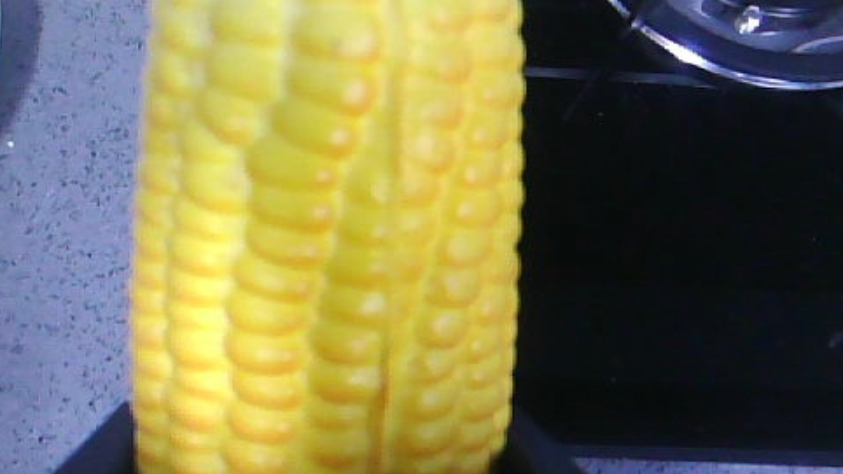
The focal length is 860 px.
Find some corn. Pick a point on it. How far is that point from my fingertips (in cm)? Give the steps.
Where the fingertips would meet: at (326, 466), depth ≈ 12.0 cm
Corn: at (329, 170), depth ≈ 8.3 cm
Forward = object depth - fingertip depth = 8.3 - 12.0 = -3.7 cm
Right of the fingertips ≈ 0.0 cm
Down from the fingertips ≈ -3.8 cm
Distance = √(forward² + right² + down²) = √((-3.7)² + 0.0² + (-3.8)²) = 5.3 cm
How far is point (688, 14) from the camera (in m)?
0.36
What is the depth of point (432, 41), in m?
0.08
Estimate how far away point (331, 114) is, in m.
0.08
